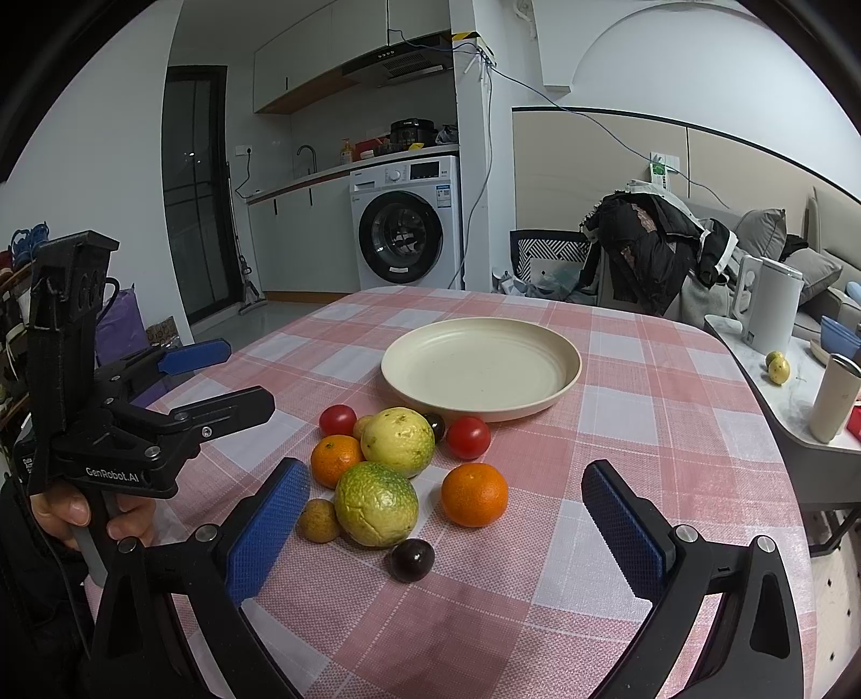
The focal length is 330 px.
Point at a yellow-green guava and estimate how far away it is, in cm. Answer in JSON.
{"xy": [397, 441], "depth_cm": 19.9}
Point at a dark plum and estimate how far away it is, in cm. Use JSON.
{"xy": [412, 560], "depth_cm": 14.7}
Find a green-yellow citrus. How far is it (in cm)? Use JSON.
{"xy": [375, 503], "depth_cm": 15.4}
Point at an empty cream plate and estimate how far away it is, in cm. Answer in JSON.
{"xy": [482, 368], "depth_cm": 34.1}
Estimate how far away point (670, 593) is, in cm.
4.3
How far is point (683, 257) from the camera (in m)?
0.91
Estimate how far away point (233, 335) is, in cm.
186.3
